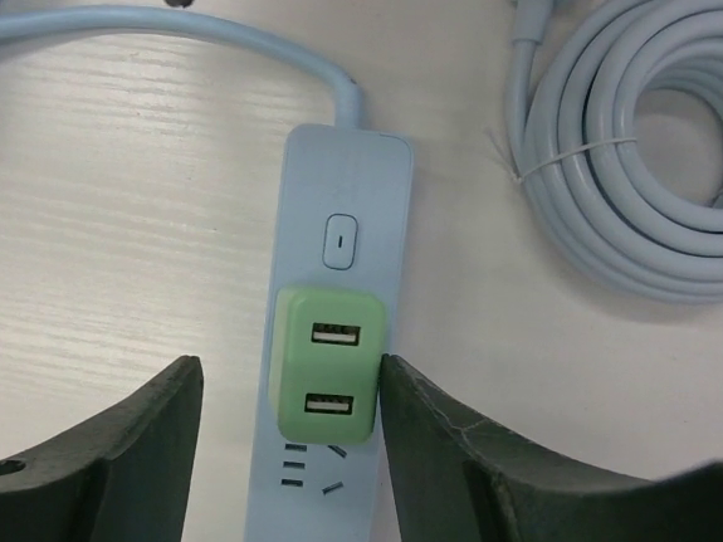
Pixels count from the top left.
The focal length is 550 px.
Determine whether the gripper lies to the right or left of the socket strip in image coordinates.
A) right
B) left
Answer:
B) left
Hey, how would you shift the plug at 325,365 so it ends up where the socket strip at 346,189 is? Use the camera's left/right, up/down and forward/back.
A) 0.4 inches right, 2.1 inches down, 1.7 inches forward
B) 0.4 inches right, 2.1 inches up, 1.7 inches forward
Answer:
B) 0.4 inches right, 2.1 inches up, 1.7 inches forward
